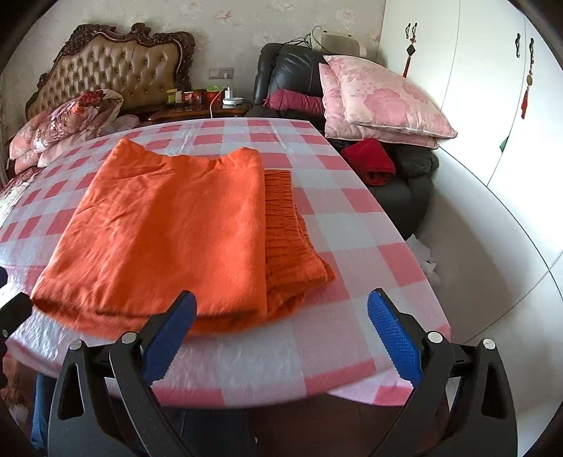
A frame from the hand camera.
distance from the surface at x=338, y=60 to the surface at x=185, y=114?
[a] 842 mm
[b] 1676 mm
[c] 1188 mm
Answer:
a
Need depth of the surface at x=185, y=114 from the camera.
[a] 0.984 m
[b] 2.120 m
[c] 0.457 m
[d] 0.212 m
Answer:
a
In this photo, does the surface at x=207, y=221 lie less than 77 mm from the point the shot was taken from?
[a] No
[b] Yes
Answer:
a
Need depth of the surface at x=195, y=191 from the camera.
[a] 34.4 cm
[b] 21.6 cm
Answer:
b
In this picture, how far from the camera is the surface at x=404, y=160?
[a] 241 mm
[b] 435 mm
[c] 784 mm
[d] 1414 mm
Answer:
c
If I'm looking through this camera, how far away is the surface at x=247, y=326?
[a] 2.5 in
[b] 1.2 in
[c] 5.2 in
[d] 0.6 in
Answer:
c
